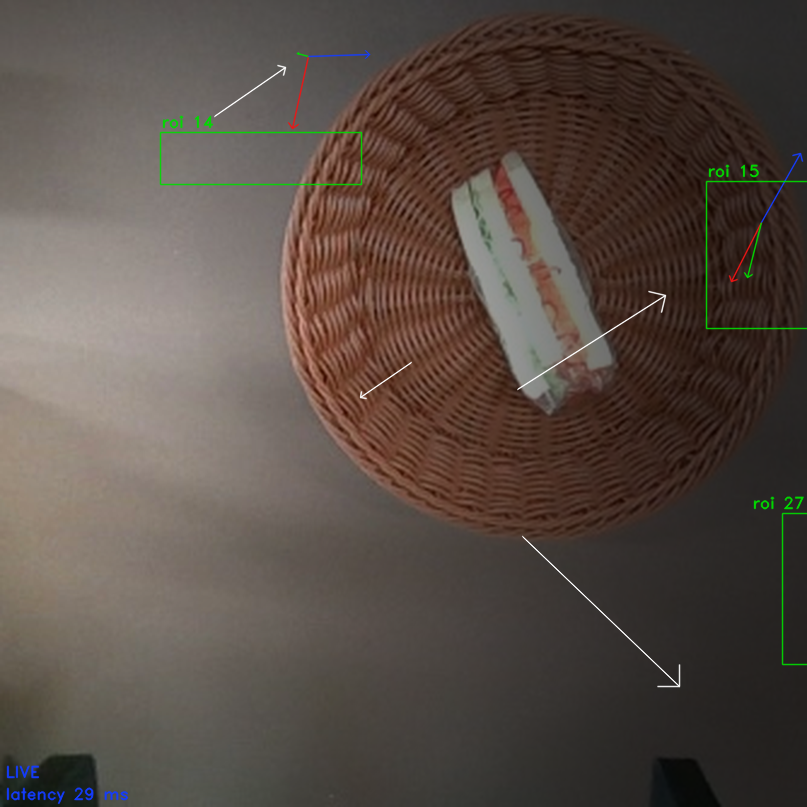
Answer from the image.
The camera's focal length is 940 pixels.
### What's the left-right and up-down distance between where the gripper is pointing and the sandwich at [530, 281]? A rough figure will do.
6 cm right, 10 cm up.

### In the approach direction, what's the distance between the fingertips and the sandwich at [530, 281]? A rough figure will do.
34 cm.

